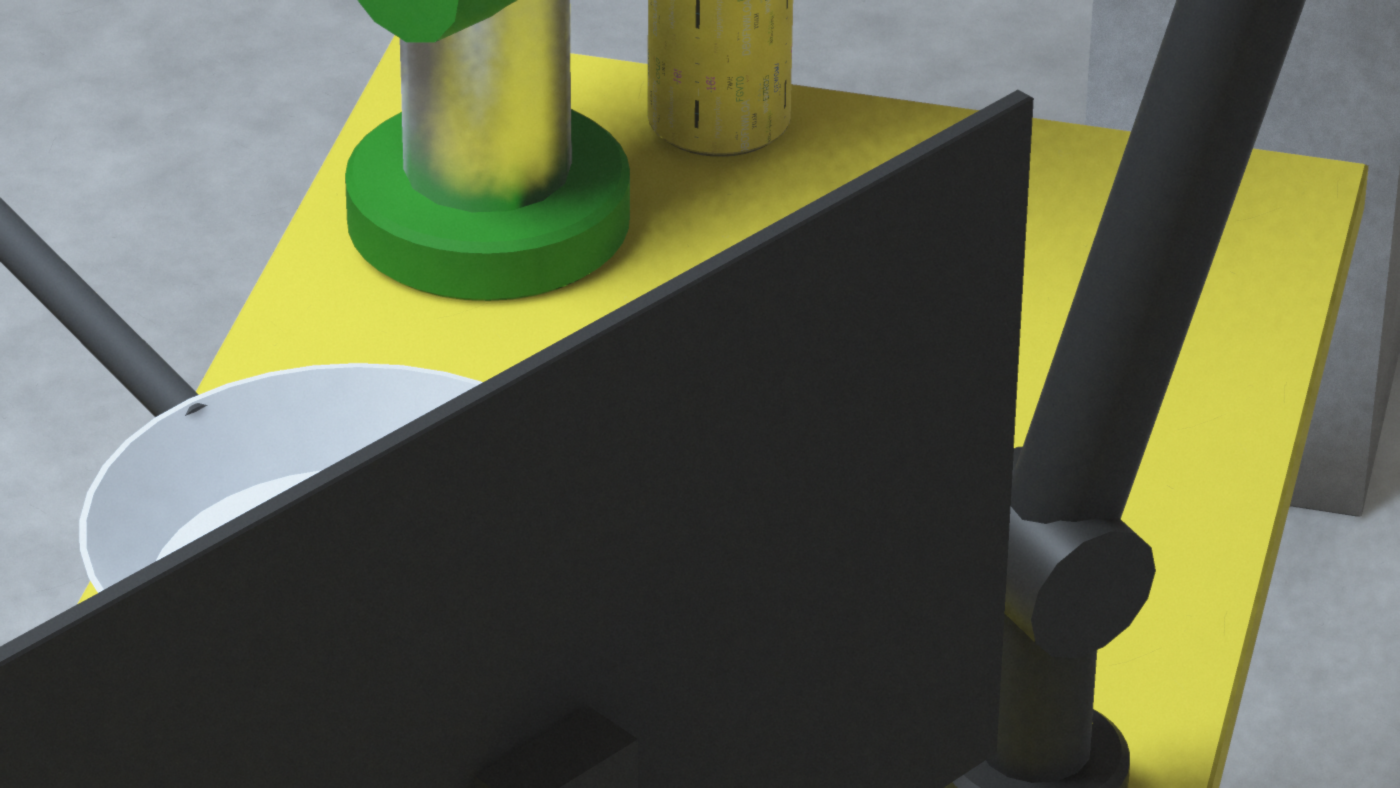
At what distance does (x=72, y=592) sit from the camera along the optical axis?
352.8 cm

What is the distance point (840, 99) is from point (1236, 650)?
1.589 ft

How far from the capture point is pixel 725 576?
1815 millimetres

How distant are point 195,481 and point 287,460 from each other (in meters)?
0.048

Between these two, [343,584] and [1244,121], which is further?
[1244,121]

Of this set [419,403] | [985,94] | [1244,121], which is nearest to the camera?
[1244,121]

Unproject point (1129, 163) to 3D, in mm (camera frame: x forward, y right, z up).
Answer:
(2002, 171, 92)

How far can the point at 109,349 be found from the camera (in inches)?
92.73

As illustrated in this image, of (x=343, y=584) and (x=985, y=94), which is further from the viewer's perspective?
(x=985, y=94)

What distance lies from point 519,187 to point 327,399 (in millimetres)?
180

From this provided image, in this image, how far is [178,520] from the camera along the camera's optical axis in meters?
2.320

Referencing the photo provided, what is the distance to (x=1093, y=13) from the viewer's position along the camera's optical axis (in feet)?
11.216

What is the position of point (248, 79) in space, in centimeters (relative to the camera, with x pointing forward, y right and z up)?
(406.9, -36.4, 25.4)

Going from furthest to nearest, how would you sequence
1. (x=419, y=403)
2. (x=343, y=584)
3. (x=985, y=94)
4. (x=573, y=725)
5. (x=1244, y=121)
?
1. (x=985, y=94)
2. (x=419, y=403)
3. (x=1244, y=121)
4. (x=573, y=725)
5. (x=343, y=584)

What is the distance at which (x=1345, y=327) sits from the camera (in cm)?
351.6

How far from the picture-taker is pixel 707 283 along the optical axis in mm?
1730

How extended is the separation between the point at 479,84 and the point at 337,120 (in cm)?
159.9

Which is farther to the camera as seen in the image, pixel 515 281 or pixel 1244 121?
pixel 515 281

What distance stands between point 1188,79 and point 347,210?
25.55 inches

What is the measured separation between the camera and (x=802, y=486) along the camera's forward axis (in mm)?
1825

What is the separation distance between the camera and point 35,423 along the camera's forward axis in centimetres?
368.9

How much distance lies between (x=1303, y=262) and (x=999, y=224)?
2.279 ft

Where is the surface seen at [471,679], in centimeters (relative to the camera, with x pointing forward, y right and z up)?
(173.3, -7.9, -9.8)
